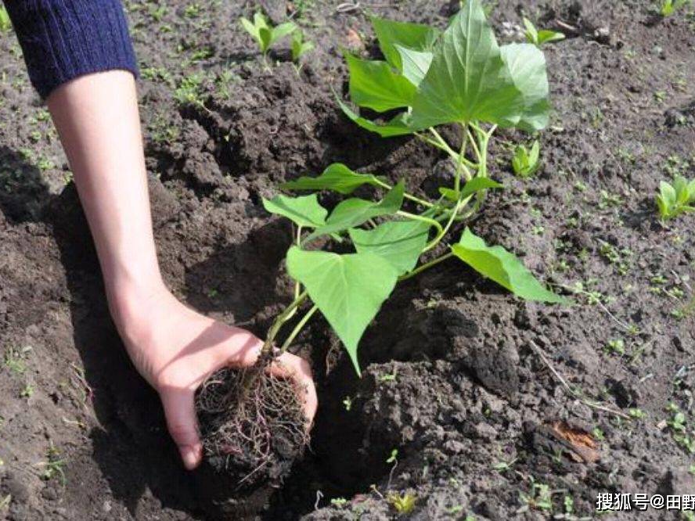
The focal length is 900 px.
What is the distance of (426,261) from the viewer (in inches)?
71.5

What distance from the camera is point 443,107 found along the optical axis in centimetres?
162

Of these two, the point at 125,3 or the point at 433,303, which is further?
the point at 125,3

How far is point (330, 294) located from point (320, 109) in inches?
32.8

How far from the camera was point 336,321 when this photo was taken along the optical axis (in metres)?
1.32

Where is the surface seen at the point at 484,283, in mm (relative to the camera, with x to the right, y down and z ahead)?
(261, 44, 1719)

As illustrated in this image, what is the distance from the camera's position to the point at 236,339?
1.70 meters

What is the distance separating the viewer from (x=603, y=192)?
77.7 inches

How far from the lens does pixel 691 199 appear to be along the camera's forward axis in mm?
1922

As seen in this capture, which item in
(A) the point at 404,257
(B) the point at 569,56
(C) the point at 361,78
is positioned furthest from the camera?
(B) the point at 569,56

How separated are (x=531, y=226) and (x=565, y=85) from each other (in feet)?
1.89

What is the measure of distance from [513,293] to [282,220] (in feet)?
1.72

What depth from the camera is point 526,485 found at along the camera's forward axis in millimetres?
1444

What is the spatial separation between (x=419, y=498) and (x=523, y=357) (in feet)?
1.13

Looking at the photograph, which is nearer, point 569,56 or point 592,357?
point 592,357

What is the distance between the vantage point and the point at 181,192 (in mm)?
1985

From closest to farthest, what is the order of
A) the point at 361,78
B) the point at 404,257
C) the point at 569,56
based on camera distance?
the point at 404,257
the point at 361,78
the point at 569,56

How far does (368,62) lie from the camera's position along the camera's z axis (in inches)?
68.9

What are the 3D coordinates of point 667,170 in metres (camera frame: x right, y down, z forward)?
(0.73, -0.20, 2.05)

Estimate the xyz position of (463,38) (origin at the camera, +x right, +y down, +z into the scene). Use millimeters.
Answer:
(200, -383, 1551)

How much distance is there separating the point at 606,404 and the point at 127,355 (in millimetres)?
923

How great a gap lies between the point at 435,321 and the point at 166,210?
2.11 ft

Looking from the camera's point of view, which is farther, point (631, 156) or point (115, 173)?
point (631, 156)
